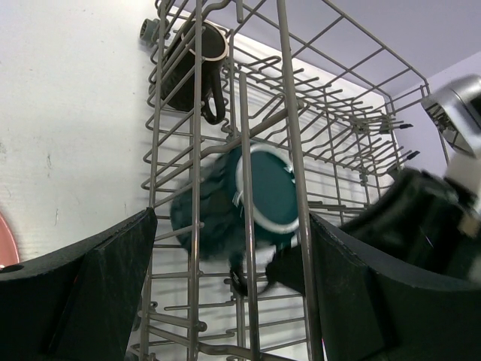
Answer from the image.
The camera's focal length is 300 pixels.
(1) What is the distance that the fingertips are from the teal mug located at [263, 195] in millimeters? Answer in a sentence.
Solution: Distance is 63 millimetres.
